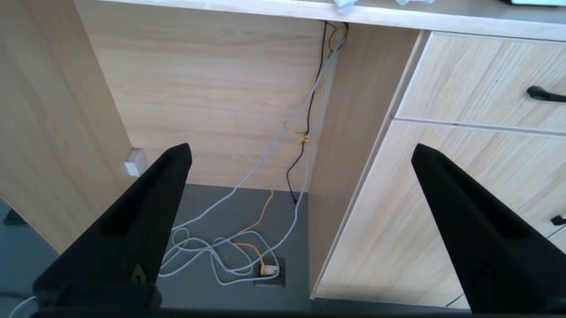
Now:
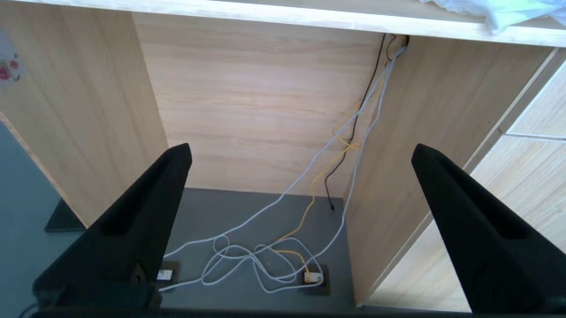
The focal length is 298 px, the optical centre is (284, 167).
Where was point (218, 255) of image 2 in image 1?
[176, 248]
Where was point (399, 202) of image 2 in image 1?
[336, 193]
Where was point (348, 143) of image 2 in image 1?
[301, 136]
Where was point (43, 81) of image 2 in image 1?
out of view
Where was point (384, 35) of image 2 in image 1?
[325, 26]
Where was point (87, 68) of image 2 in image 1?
[16, 56]
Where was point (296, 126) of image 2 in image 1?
[252, 119]
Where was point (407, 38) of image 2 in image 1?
[346, 29]
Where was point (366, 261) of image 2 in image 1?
[316, 253]
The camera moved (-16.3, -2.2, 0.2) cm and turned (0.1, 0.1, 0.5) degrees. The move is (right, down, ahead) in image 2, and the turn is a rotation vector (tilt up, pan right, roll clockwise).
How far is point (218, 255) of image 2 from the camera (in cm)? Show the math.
In image 1: (176, 248)
Lens distortion: small
Without the rotation = (176, 248) rotated by (-0.1, -0.1, -0.5) degrees = (176, 250)
Disparity in x = 176 - 218 = -42 px
Pixels from centre = 176 - 284 = -108 px
Depth = (focal length × move right - pixels from centre × move ahead) / disparity = (298 × (-16.3) - (-108) × 0.2) / (-42) = (-4857.4 - (-21.6)) / (-42) = -4835.8 / (-42) = 115.1 cm
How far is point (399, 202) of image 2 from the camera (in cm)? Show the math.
In image 1: (336, 193)
Lens distortion: small
Without the rotation = (336, 193) rotated by (-0.1, -0.1, -0.5) degrees = (336, 193)
Disparity in x = 336 - 399 = -63 px
Pixels from centre = 336 - 284 = 52 px
Depth = (focal length × move right - pixels from centre × move ahead) / disparity = (298 × (-16.3) - 52 × 0.2) / (-63) = (-4857.4 - 10.4) / (-63) = -4867.8 / (-63) = 77.3 cm
